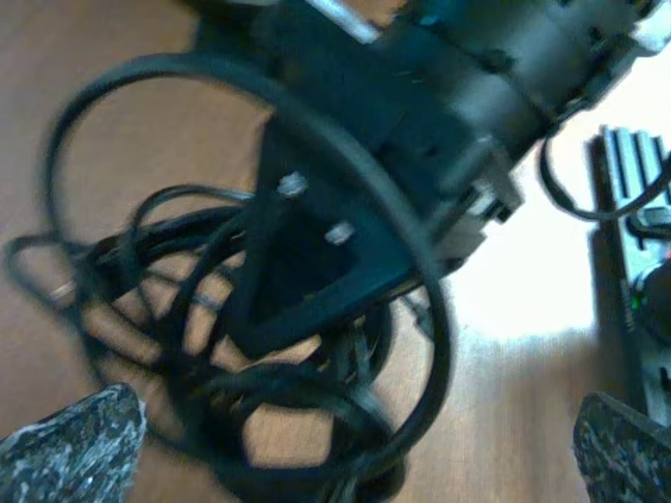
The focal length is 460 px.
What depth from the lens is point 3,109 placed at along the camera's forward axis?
476mm

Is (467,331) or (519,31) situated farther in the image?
(467,331)

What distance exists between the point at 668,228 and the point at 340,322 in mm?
351

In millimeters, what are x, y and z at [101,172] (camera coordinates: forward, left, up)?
(430, 214, 72)

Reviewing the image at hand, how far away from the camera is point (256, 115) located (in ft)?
1.532

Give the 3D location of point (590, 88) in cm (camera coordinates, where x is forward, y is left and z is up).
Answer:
(13.0, -7.7, 4.9)

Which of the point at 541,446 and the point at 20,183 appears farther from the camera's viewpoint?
the point at 20,183

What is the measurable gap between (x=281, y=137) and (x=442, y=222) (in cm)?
5.4

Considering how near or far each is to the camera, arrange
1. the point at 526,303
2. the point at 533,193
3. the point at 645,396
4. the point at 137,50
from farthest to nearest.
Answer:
the point at 137,50 > the point at 533,193 > the point at 526,303 > the point at 645,396

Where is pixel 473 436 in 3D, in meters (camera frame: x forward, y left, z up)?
(0.303, -0.094, -0.127)

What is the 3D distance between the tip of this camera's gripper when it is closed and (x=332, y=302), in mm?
43

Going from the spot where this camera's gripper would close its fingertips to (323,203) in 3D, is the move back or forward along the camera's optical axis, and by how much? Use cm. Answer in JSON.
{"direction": "forward", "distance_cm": 3.5}

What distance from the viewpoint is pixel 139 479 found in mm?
296

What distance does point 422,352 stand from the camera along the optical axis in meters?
0.335

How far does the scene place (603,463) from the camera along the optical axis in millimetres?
83

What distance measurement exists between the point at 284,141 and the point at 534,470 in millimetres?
280

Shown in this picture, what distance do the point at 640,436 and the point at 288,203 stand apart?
0.103m

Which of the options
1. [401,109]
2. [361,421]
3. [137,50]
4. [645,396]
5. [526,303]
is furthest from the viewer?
[137,50]

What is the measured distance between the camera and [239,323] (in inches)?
6.02

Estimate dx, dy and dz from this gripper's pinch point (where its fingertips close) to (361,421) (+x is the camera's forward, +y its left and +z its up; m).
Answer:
(0.030, -0.002, -0.013)

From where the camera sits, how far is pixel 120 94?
48.6cm

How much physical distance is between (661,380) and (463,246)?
0.258m

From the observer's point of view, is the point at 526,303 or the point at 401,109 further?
the point at 526,303

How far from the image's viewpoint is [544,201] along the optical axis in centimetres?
40.7

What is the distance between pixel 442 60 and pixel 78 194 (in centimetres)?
39.6

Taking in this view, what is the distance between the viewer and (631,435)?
75 mm

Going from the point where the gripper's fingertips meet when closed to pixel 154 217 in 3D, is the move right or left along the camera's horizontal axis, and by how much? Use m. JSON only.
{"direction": "left", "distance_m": 0.161}
